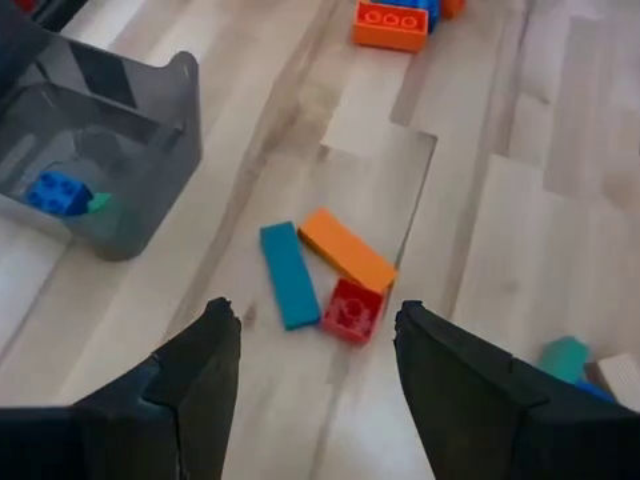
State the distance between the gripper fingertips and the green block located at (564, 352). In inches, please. The gap is 9.0 in.
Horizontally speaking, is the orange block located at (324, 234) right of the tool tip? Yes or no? yes
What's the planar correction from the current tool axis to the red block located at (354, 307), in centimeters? The gripper should go 3.7 cm right and 7.7 cm down.
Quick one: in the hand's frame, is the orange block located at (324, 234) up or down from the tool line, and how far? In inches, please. It's 1.6 in down.
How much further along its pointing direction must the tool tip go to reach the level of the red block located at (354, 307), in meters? It's 0.150 m.
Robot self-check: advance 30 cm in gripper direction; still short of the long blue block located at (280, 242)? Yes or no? no
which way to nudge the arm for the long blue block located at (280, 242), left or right Going by the photo, left.
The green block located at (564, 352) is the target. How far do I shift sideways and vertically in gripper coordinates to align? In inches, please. It's 6.4 in right and 3.8 in down.
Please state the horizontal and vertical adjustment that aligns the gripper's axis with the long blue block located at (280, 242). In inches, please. Go 0.4 in left and 1.8 in down.
